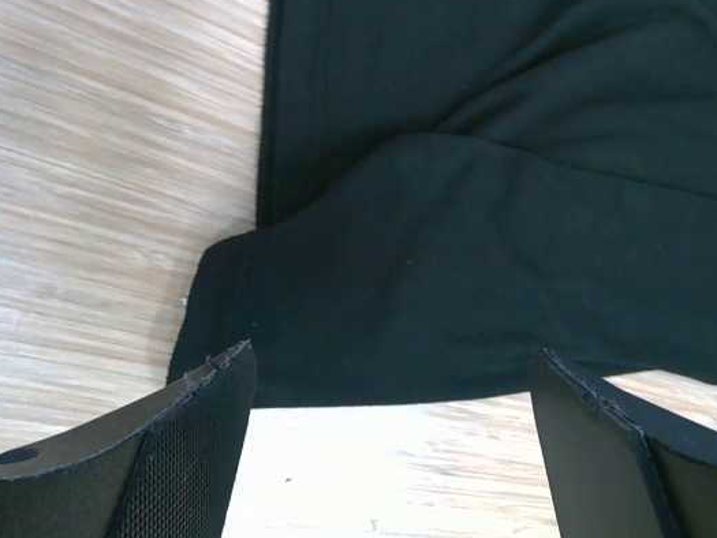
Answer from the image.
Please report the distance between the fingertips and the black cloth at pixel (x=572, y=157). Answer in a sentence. The black cloth at pixel (x=572, y=157) sits 7.1 in from the gripper's fingertips.
